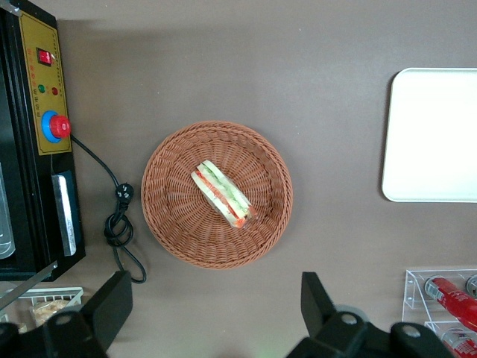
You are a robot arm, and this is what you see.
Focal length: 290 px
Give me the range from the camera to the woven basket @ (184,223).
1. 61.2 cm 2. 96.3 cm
1.
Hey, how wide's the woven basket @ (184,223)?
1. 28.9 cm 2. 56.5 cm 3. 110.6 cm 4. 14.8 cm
1.
